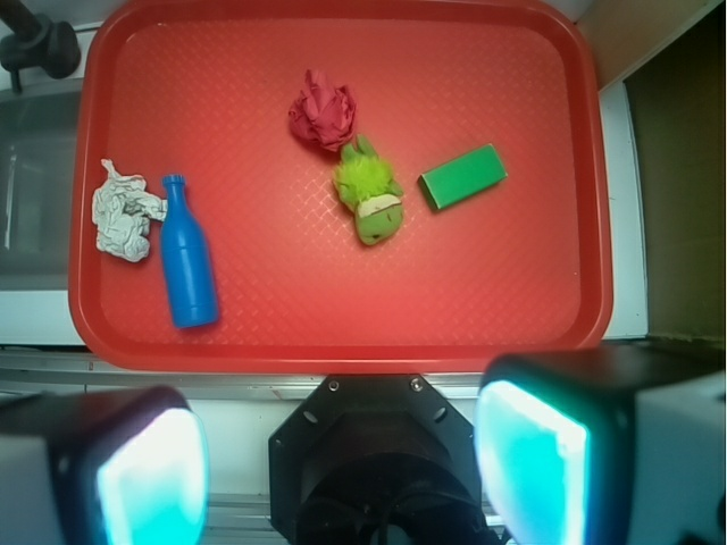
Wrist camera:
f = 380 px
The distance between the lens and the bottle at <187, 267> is 25.8 centimeters.
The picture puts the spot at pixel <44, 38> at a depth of 26.4 centimeters.
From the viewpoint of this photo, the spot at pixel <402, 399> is 26.3 centimeters away.
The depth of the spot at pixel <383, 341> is 28.7 centimeters.
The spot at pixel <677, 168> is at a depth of 26.8 centimeters.
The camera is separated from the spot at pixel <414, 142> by 29.4 centimeters.
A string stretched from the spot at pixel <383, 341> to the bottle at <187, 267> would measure 15.2 centimeters.
